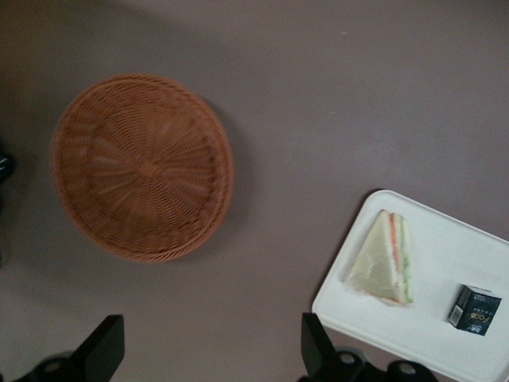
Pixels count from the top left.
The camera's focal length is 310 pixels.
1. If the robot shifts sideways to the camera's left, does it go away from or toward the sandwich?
away from
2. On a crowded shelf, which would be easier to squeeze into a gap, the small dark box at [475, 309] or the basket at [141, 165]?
the small dark box
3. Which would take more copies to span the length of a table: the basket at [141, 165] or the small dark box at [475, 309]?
the small dark box
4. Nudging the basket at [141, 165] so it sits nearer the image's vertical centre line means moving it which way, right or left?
right
